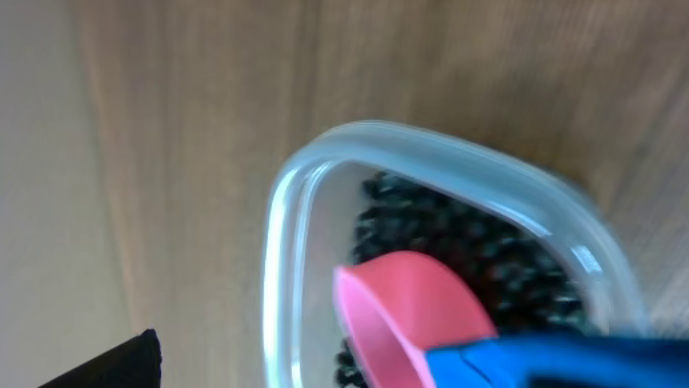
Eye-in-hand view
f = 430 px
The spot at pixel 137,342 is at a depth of 89 mm.
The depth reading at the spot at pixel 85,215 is 412 mm.
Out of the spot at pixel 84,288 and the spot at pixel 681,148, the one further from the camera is the spot at pixel 84,288.
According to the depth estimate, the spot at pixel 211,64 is 264 mm from the camera.
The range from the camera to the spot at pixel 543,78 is 151 mm.
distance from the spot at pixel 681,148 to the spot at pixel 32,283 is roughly 476 mm
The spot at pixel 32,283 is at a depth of 396 mm.
